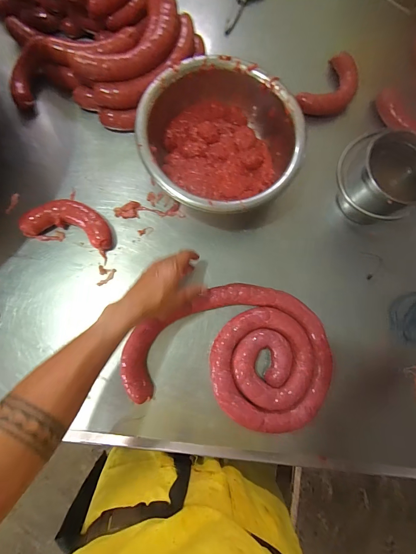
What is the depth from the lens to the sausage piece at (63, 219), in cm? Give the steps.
Edge pixels: (19, 221), (113, 239)
Physical size parallel to the image plane ≈ 17.7 cm
Apparent size = √((113 − 19)² + (239 − 221)²) = 96 px
Focal length ≈ 310 px
Distance from the camera = focal length × physical size / apparent size = 310 × 17.7 / 96 = 57.2 cm
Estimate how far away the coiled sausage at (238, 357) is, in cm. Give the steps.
Edge pixels: (120, 360), (332, 360)
Physical size parallel to the image plane ≈ 37.3 cm
Apparent size = 332 − 120 = 212 px
Distance from the camera = focal length × physical size / apparent size = 310 × 37.3 / 212 = 54.5 cm
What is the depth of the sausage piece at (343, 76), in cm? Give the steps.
Edge pixels: (354, 61), (304, 114)
Physical size parallel to the image plane ≈ 15.8 cm
Apparent size = √((354 − 304)² + (114 − 61)²) = 73 px
Distance from the camera = focal length × physical size / apparent size = 310 × 15.8 / 73 = 67.1 cm
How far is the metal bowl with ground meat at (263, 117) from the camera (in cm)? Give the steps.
Edge pixels: (134, 131), (305, 131)
Physical size parallel to the image plane ≈ 32.1 cm
Apparent size = 305 − 134 = 171 px
Distance from the camera = focal length × physical size / apparent size = 310 × 32.1 / 171 = 58.2 cm
